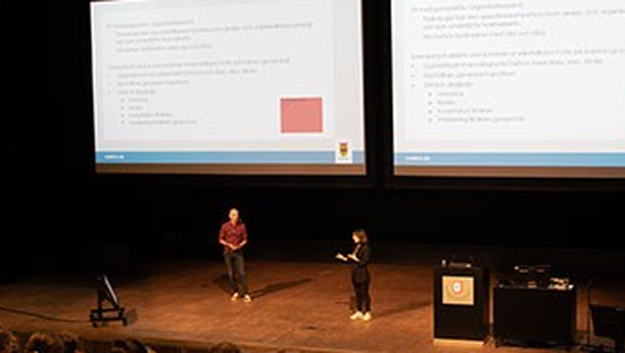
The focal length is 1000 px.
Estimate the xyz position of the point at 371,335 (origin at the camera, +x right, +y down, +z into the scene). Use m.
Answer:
(0.55, 1.47, 9.18)

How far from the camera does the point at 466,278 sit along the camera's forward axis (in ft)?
29.3

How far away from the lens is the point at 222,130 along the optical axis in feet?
35.6

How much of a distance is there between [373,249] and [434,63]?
400 cm

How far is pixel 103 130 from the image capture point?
1145cm

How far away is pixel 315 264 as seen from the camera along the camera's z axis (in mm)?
13392

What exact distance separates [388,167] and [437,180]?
0.54 m

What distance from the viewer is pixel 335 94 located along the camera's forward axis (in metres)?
10.3

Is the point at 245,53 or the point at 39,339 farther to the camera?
the point at 245,53

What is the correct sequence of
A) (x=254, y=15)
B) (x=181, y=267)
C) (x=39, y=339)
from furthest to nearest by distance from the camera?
(x=181, y=267)
(x=254, y=15)
(x=39, y=339)

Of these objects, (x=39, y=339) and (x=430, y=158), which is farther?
(x=430, y=158)

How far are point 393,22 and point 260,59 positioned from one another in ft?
4.95

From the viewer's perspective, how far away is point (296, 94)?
10.5m

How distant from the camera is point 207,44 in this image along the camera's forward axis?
10828mm

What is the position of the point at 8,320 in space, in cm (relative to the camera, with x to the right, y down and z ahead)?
(-306, 145, 998)

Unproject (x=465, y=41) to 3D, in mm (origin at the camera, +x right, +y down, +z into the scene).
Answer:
(1464, -1294, 9680)

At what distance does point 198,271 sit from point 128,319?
329 centimetres

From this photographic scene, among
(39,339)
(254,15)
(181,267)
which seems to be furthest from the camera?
(181,267)

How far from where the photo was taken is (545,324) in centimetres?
872

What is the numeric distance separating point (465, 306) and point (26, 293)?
17.6ft

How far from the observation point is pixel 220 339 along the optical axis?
9.03m

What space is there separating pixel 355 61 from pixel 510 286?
2819 mm
